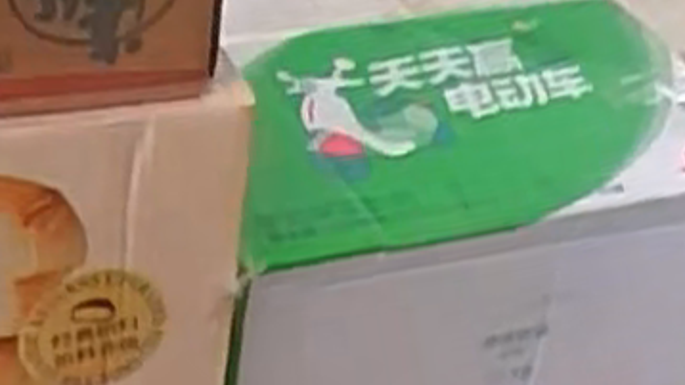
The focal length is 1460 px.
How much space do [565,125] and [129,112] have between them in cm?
32.1

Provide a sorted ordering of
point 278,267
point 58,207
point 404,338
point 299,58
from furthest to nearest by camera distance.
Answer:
point 299,58 > point 404,338 > point 278,267 > point 58,207

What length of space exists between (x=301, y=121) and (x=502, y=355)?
0.17 metres

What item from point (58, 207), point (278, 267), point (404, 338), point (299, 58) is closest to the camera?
point (58, 207)

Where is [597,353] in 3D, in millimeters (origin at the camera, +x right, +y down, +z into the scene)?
(145, 92, 840)

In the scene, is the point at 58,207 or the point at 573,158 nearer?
the point at 58,207

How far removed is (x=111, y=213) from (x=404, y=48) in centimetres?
32.4

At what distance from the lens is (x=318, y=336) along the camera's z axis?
2.426 ft

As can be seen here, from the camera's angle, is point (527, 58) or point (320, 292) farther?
point (527, 58)

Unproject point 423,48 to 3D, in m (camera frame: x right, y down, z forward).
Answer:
(0.049, -0.087, 0.894)

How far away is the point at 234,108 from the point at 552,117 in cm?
28.1

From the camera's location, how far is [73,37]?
57.8 cm

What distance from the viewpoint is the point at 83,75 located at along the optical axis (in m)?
0.59

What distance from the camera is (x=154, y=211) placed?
0.63 metres

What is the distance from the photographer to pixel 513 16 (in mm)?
939

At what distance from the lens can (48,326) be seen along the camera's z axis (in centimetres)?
64.8

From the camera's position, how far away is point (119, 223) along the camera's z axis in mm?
628

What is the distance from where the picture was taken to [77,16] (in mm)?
571

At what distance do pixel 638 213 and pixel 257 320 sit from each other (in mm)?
218

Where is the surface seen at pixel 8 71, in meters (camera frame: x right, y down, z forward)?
(-0.134, -0.049, 0.579)

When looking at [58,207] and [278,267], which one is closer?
[58,207]

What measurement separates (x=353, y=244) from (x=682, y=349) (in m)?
0.26

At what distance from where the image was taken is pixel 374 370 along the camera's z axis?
775 millimetres
